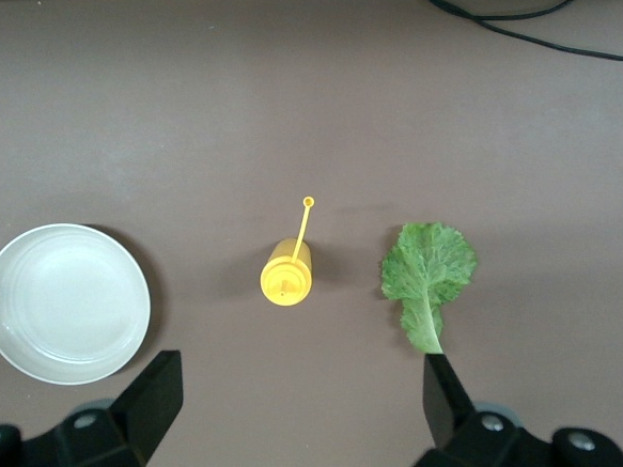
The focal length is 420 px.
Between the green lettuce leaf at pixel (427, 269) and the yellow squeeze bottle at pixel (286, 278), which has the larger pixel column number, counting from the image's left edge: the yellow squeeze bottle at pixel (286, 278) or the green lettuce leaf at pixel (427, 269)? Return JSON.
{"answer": "the green lettuce leaf"}

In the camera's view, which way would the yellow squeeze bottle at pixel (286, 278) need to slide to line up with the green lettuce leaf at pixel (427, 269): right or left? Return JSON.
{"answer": "right"}

